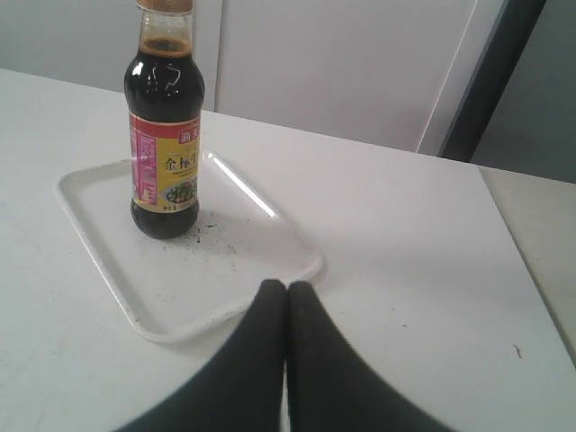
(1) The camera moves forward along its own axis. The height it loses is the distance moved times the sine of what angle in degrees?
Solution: 37 deg
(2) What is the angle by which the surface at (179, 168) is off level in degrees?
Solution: 90 deg
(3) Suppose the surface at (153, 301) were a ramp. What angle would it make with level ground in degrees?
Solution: 0 deg
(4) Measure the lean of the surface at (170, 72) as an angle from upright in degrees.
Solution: 28 deg
